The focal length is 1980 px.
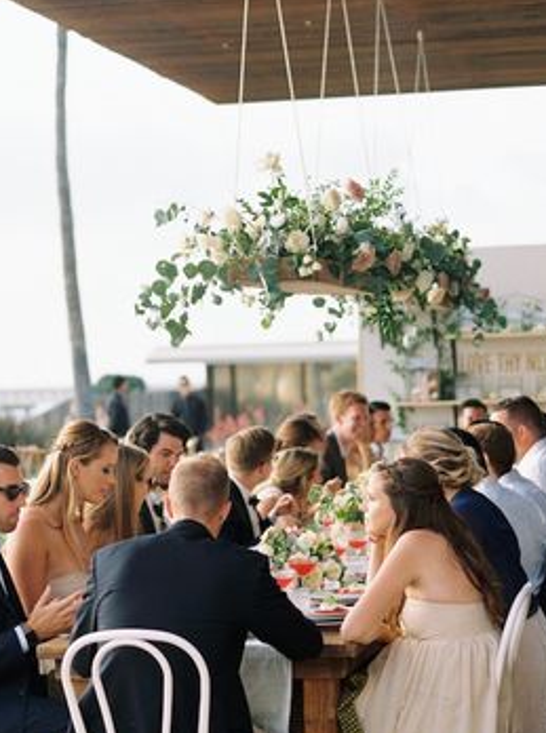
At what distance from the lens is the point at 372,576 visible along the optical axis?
5993 millimetres

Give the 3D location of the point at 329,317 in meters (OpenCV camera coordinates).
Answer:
(0.27, -0.24, 9.43)

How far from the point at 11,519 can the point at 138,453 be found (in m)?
0.97

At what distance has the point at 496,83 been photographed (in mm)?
13854

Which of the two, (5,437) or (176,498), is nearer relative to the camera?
(176,498)

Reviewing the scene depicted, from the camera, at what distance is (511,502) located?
7725 millimetres

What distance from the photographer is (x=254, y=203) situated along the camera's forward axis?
8.25 meters

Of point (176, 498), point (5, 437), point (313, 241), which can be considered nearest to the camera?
point (176, 498)

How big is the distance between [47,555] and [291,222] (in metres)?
2.32

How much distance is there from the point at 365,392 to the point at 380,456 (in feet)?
7.54

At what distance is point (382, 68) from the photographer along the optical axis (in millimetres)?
13359

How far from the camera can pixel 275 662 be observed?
564cm

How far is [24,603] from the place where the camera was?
20.7ft

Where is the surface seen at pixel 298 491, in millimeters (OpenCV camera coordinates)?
(119, 593, 9361)

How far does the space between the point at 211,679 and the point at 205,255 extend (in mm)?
3193

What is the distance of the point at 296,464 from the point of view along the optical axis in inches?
367

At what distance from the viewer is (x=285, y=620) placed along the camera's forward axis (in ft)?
17.6

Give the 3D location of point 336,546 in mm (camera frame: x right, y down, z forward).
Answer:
(252, 719, 7899)

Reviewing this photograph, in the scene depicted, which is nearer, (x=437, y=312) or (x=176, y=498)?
(x=176, y=498)

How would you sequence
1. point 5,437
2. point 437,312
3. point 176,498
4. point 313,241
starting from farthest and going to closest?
point 5,437, point 437,312, point 313,241, point 176,498

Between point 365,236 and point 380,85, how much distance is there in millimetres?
6112

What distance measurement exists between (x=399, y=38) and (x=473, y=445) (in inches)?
163

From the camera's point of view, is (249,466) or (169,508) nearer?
(169,508)
